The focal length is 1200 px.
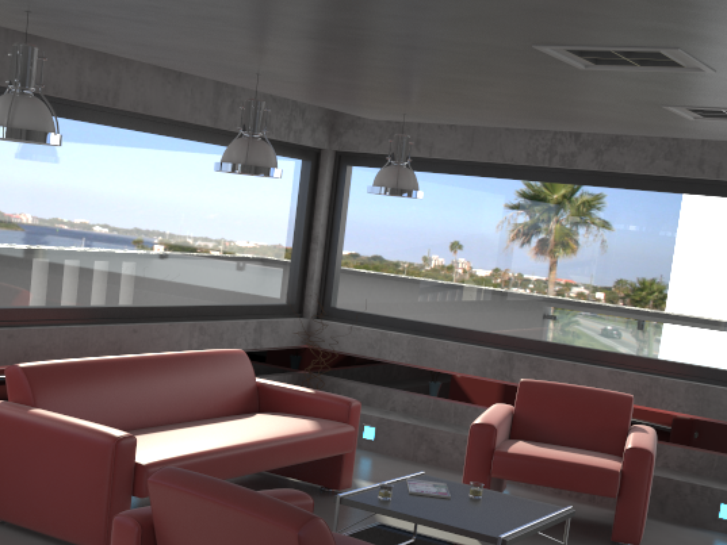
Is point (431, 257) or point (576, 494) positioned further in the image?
point (431, 257)

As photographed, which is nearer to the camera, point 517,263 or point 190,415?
point 190,415

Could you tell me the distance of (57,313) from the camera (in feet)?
26.2

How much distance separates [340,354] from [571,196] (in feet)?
7.85

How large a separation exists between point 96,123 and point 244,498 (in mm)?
4575

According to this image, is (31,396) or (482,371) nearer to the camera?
(31,396)

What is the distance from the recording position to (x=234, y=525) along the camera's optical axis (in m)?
4.22

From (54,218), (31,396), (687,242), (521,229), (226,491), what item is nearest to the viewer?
(226,491)

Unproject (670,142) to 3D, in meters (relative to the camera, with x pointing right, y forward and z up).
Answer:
(2.26, 9.17, 0.95)

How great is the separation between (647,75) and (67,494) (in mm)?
3514

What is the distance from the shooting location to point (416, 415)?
1014 centimetres

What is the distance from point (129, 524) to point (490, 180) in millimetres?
6090

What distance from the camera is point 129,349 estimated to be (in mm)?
8529

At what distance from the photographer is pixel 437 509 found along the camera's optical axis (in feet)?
20.9

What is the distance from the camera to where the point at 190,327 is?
914 centimetres

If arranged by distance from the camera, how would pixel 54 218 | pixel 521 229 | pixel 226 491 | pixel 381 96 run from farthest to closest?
pixel 521 229
pixel 54 218
pixel 381 96
pixel 226 491

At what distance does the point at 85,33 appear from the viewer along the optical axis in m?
5.78

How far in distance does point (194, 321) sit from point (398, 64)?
13.3 ft

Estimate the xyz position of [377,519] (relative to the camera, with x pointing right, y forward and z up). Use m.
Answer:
(0.09, 7.65, -1.59)

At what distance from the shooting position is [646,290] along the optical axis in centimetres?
942

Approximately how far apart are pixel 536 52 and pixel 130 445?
284cm

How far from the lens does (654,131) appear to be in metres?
7.82

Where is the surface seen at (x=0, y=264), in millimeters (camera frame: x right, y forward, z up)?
(-2318, 7550, 56)
